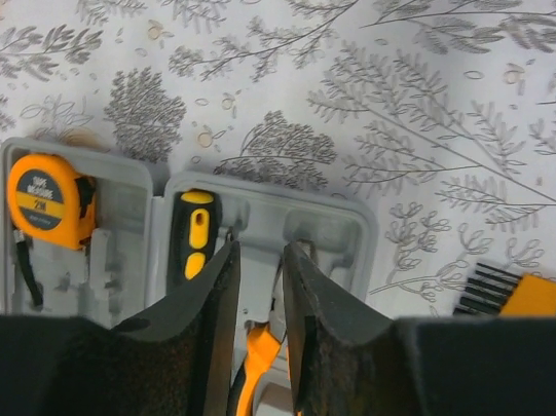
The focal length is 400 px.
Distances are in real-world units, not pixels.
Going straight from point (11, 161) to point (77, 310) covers 0.111m.
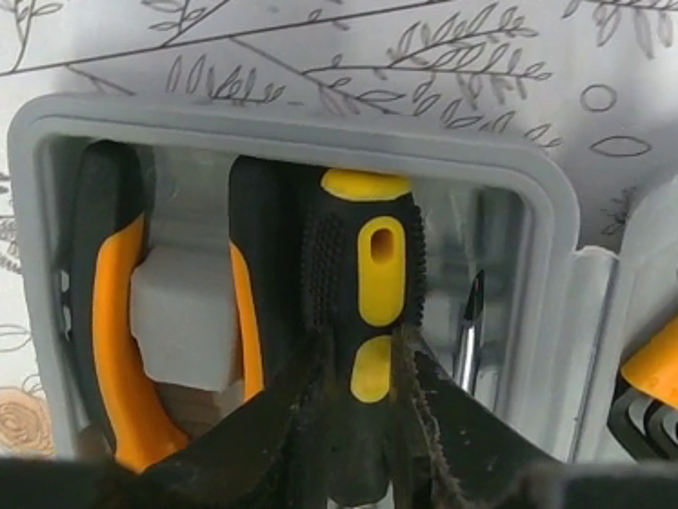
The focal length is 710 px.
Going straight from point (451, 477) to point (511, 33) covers 0.099m.
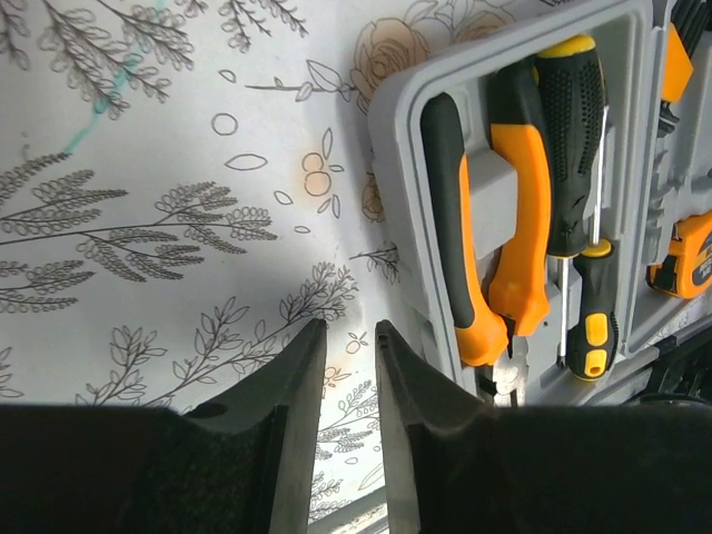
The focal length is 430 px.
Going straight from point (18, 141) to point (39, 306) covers 0.038m.
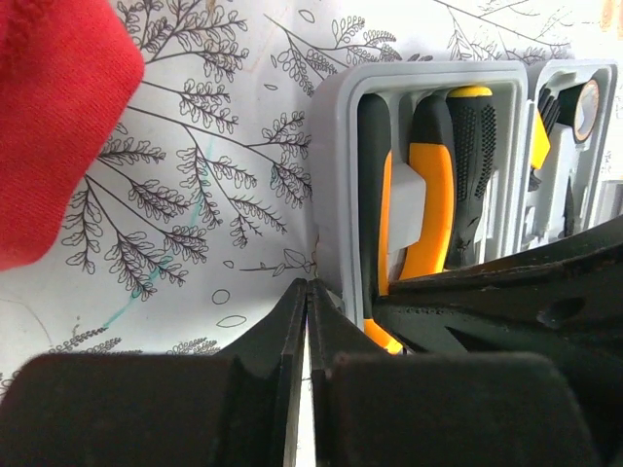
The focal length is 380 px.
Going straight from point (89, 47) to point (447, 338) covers 0.111m.
